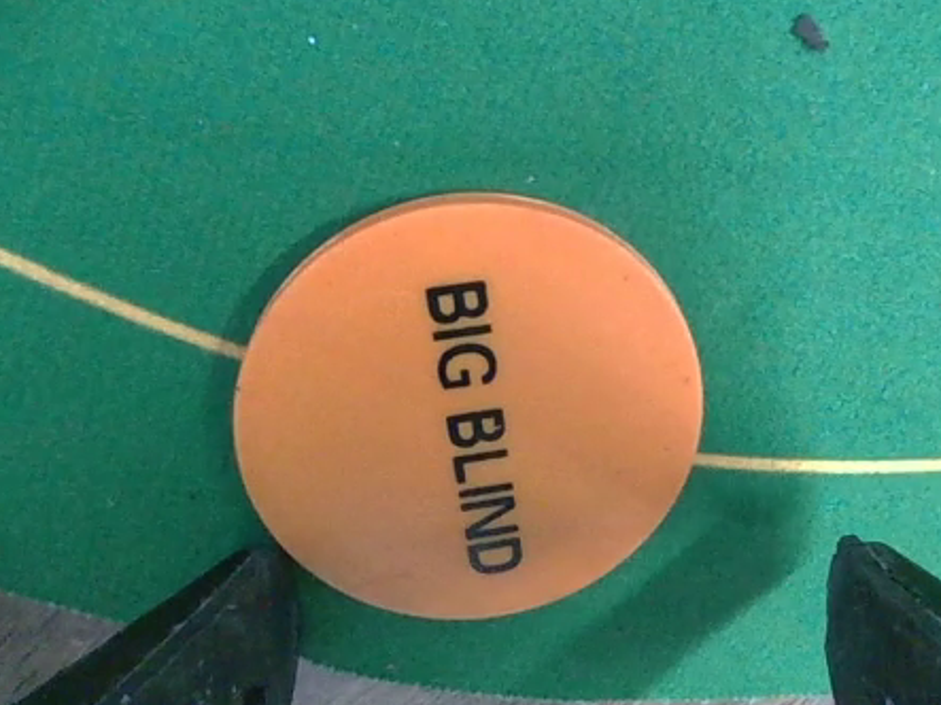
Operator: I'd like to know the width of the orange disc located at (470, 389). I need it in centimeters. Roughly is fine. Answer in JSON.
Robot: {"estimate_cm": 5}
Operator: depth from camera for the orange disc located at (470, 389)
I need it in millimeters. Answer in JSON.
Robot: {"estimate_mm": 86}
